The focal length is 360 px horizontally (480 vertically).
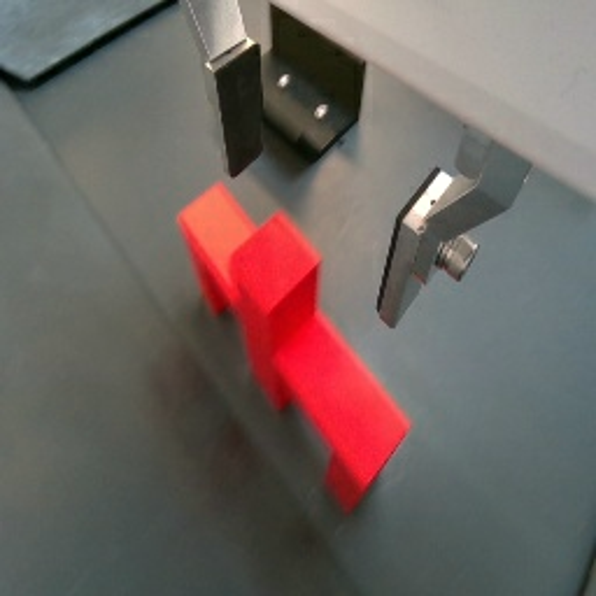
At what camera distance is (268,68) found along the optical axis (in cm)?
37.7

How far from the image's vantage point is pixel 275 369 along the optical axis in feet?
0.627

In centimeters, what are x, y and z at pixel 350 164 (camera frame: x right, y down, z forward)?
(5.4, -9.2, 33.2)

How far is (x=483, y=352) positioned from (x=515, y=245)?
3.34 inches

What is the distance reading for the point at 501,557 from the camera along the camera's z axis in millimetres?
205

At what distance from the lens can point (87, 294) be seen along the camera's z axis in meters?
0.232

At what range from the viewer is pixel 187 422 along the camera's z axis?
0.209 metres

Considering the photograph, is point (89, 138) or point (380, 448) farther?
point (89, 138)

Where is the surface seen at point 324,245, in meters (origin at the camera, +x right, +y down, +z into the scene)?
(0.027, -0.032, 0.296)

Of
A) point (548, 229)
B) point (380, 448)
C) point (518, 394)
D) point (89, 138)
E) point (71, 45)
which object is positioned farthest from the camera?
point (71, 45)

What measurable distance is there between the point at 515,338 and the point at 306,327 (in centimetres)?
17.0

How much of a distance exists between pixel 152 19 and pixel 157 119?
5.60 inches

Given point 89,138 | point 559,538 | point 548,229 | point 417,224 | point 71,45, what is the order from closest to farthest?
point 417,224
point 559,538
point 548,229
point 89,138
point 71,45

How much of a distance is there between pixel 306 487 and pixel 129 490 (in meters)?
0.105

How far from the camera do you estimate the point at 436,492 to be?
0.722ft

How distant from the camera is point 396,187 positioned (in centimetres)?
32.0

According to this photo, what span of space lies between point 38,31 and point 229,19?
0.363 m

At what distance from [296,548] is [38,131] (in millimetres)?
372

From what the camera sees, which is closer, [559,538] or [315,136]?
[559,538]

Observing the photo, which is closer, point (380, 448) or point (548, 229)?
point (380, 448)

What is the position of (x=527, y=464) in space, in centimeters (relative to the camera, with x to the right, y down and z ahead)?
(14.8, 7.8, 22.5)

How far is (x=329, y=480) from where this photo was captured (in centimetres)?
21.2

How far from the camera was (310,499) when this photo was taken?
0.220m
